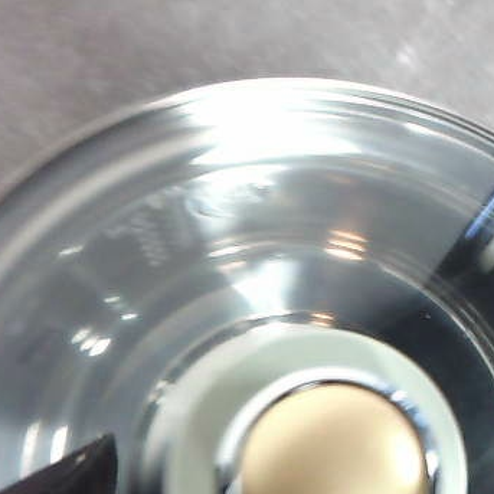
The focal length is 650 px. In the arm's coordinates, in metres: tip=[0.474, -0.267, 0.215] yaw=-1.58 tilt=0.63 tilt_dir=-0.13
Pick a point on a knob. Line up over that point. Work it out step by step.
Knob: pixel (324, 487)
Spot straight below the gripper: (335, 455)
Offset right in the picture ≈ -0.002 m
Offset up in the picture ≈ -0.006 m
Picture right, in the arm's axes = (cos(yaw), sin(yaw)) = (cos(-1.58), sin(-1.58)) = (-0.009, -1.000)
Picture up, in the arm's axes = (-sin(yaw), cos(yaw)) = (1.000, -0.009)
Move = offset right * picture right + offset up * picture up = -0.002 * (-0.009, -1.000) + (-0.006) * (1.000, -0.009) = (-0.006, 0.002) m
Goal = tip + move = (0.474, -0.267) + (-0.006, 0.002) = (0.468, -0.265) m
Length of the move = sqrt((-0.006)^2 + 0.002^2) = 0.006 m
Already lined up (within 0.02 m)? 0.006 < 0.02, so yes
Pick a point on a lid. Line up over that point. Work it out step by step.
Lid: pixel (298, 337)
Spot straight below the gripper: (335, 455)
Offset right in the picture ≈ -0.007 m
Offset up in the picture ≈ 0.030 m
Picture right, in the arm's axes = (cos(yaw), sin(yaw)) = (cos(-1.58), sin(-1.58)) = (-0.009, -1.000)
Picture up, in the arm's axes = (-sin(yaw), cos(yaw)) = (1.000, -0.009)
Move = offset right * picture right + offset up * picture up = -0.007 * (-0.009, -1.000) + 0.030 * (1.000, -0.009) = (0.030, 0.007) m
Goal = tip + move = (0.474, -0.267) + (0.030, 0.007) = (0.504, -0.260) m
Length of the move = sqrt(0.030^2 + 0.007^2) = 0.031 m
Already lined up (within 0.02 m)? 0.031 >= 0.02, so no
